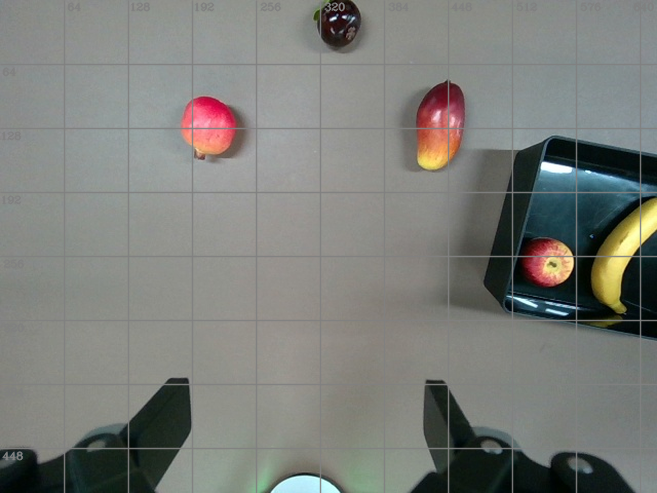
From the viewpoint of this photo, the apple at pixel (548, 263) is 57.0 centimetres away.
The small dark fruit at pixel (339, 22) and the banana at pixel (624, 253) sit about 53.6 centimetres from each other.
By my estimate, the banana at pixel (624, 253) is 59.4 centimetres from the camera.
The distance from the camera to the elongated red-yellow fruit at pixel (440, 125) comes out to 54.7 centimetres.
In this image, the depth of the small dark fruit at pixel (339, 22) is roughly 53.6 centimetres.
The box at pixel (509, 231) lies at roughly 57.8 centimetres from the camera.
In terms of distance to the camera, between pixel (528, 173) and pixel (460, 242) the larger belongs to pixel (460, 242).
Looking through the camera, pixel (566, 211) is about 62.3 centimetres away.
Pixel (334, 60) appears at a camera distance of 58.9 centimetres.
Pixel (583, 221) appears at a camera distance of 62.5 centimetres.
